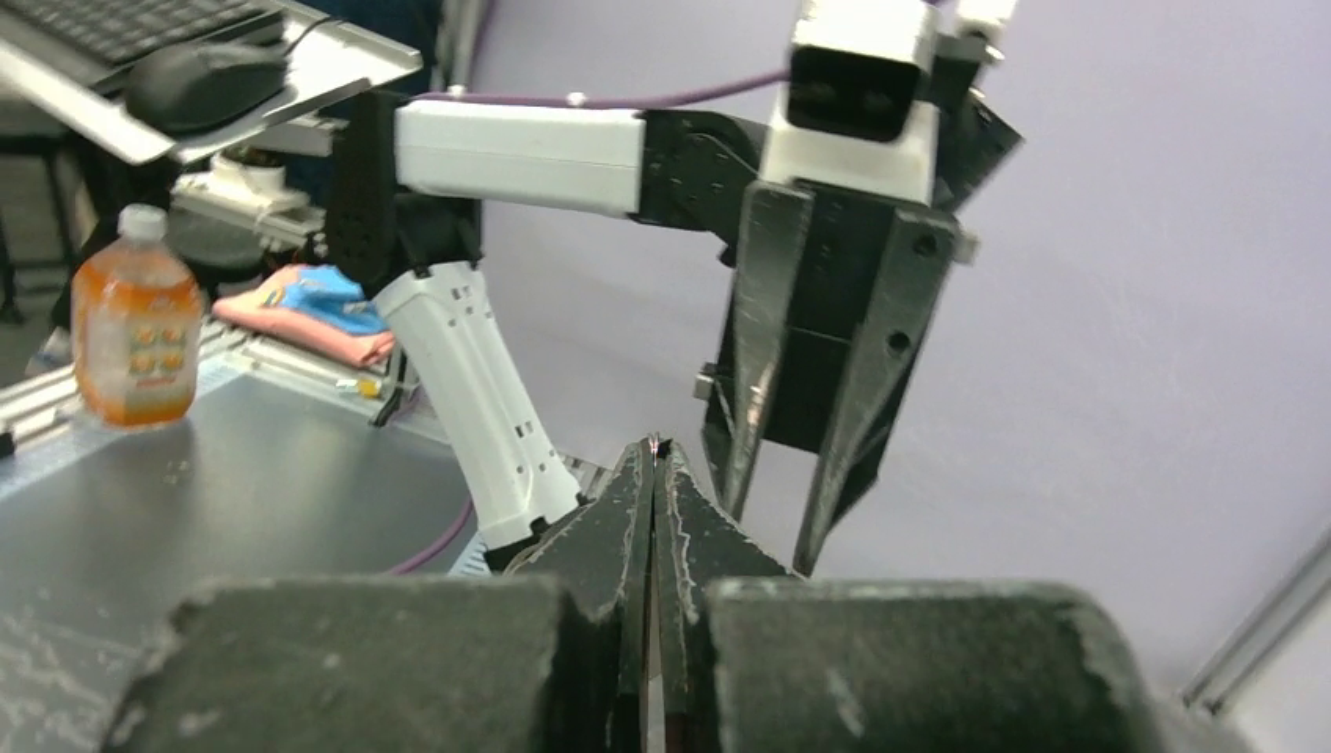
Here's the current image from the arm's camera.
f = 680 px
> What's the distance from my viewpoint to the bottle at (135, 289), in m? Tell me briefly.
The z-distance from the camera to the bottle at (135, 289) is 0.572 metres.
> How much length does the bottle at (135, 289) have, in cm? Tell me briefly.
The length of the bottle at (135, 289) is about 20.1 centimetres.
